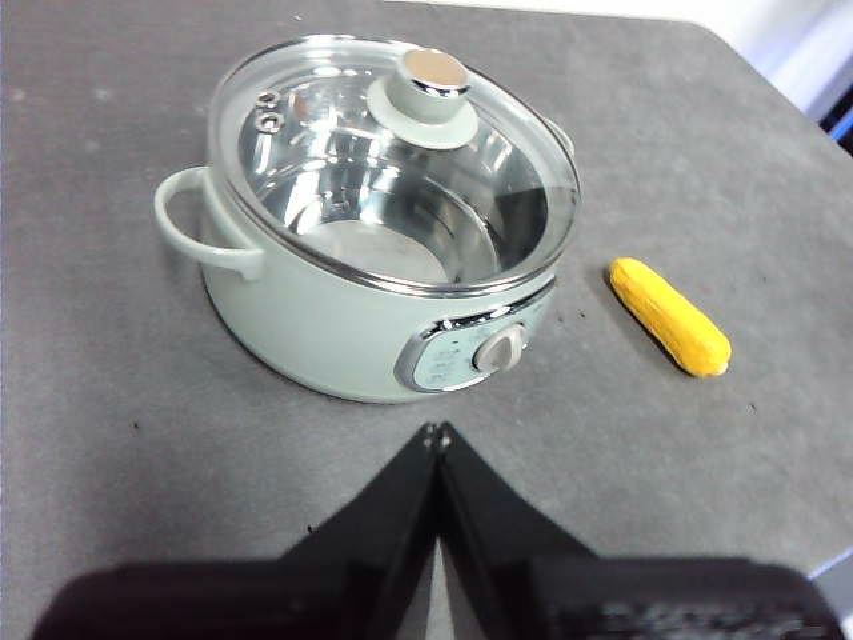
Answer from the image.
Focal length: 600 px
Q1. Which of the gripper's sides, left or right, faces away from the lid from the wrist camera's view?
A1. right

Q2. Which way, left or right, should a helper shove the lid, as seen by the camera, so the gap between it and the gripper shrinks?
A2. right

